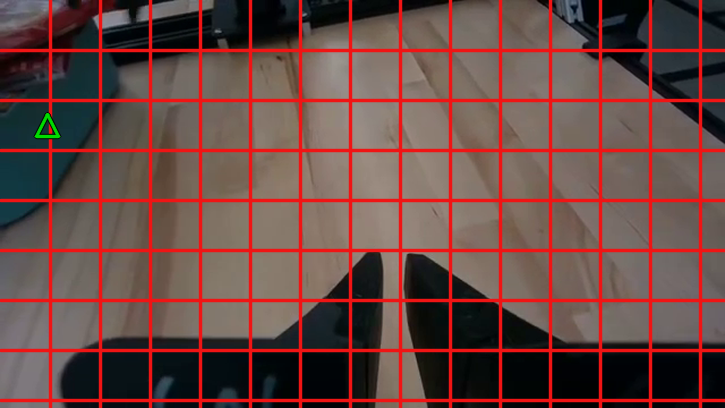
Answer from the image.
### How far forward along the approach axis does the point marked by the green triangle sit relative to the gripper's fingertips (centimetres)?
The approach-axis offset between the TCP and the point marked by the green triangle is 21.9 cm.

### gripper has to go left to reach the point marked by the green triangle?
yes

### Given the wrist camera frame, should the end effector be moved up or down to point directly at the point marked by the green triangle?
To be aimed dead at the point marked by the green triangle, I should move in my camera view up.

